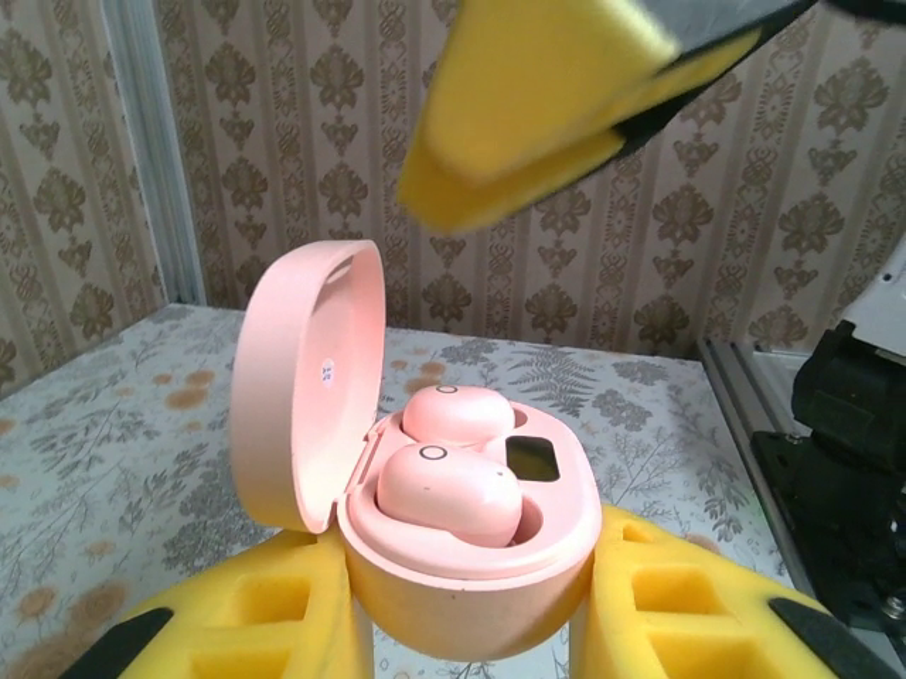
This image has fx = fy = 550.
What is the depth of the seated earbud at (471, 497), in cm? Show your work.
Actual size ≈ 2.0 cm
Edges: (383, 468), (520, 513)
Size in the image = √((520 − 383)² + (513 − 468)²) = 144 px
Distance from the camera = focal length × actual size / size in the image = 550 × 2.0 / 144 = 7.6 cm
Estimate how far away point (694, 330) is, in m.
0.70
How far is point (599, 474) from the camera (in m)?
0.46
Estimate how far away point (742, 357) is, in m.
0.66
